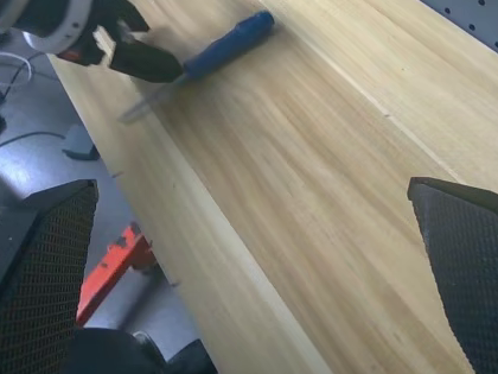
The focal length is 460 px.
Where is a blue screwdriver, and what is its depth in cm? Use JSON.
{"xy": [254, 30], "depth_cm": 36.1}
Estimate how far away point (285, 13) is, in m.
0.378
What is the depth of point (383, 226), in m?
0.262
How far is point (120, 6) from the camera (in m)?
0.342
